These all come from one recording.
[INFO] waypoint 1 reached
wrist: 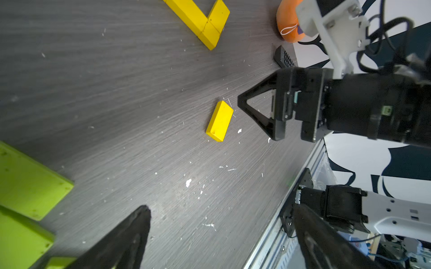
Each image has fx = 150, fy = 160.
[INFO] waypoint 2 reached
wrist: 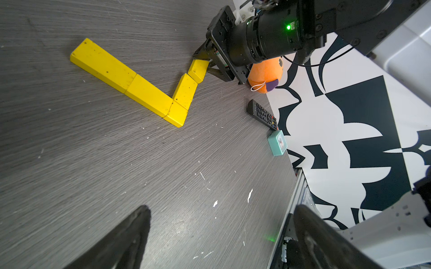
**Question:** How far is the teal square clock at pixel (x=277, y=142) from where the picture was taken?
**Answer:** 46.2 centimetres.

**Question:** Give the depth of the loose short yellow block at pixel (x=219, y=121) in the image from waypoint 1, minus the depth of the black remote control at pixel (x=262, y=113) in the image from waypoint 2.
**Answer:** -19.1 centimetres.

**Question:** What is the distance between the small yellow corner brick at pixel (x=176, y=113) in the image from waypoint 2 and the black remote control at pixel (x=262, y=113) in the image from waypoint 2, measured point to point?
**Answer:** 28.1 centimetres.

